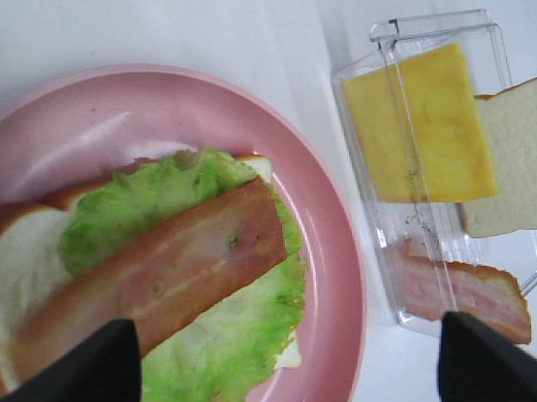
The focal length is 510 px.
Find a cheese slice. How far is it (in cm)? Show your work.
Position in the image: (451, 170)
Endpoints: (400, 61), (438, 201)
Size in pixels = √((438 - 400)² + (201 - 61)²) = 145 px
Actual size ≈ 7.9 cm
Distance = focal length · actual size / size in pixels = 510 · 7.9 / 145 = 27.8 cm
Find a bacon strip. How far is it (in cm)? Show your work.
Position in the image: (175, 271)
Endpoints: (20, 376), (275, 208)
Size in pixels = √((275 - 20)² + (376 - 208)²) = 305 px
Actual size ≈ 11.8 cm
Distance = focal length · actual size / size in pixels = 510 · 11.8 / 305 = 19.7 cm
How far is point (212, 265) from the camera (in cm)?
21.1
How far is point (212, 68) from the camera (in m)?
0.260
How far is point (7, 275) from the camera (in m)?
0.174
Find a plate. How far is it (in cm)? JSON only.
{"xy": [83, 126], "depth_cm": 20.4}
